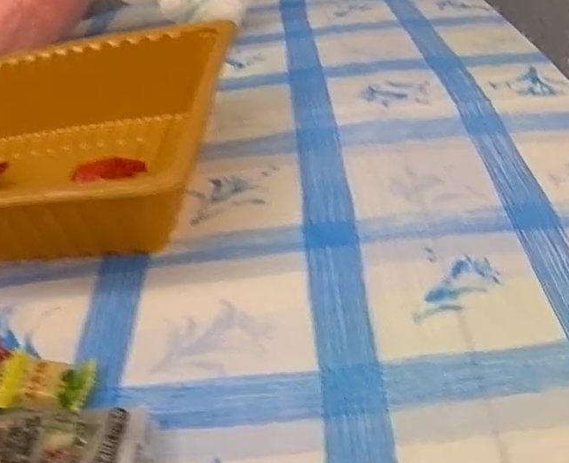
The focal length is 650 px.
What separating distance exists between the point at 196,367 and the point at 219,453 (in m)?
0.05

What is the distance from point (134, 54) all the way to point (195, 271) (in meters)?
0.21

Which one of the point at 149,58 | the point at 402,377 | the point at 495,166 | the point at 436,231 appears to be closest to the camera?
the point at 402,377

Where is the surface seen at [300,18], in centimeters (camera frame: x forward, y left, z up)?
(66.7, -1.9, 22.5)

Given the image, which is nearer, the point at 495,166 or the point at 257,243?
the point at 257,243

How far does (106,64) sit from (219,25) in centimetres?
9.1

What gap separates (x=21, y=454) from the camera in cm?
23.0

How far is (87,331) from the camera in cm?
31.7

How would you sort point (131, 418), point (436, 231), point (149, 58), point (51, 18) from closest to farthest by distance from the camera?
1. point (131, 418)
2. point (436, 231)
3. point (149, 58)
4. point (51, 18)

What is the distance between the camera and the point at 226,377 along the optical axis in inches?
11.07

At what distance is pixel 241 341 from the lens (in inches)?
11.76

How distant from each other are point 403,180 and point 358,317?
120 millimetres

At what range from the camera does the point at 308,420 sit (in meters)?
0.26

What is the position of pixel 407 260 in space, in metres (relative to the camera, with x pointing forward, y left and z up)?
(0.332, -0.063, -0.014)

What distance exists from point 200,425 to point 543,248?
198 mm

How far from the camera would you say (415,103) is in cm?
47.1

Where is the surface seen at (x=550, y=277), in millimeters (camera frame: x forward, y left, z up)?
(311, -133, -20)

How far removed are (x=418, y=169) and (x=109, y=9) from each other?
1.773 ft

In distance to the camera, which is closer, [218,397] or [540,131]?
[218,397]

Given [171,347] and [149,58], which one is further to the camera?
[149,58]

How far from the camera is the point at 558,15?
0.86 metres

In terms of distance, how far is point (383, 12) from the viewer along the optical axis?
0.65 m

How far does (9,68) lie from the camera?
47.9cm
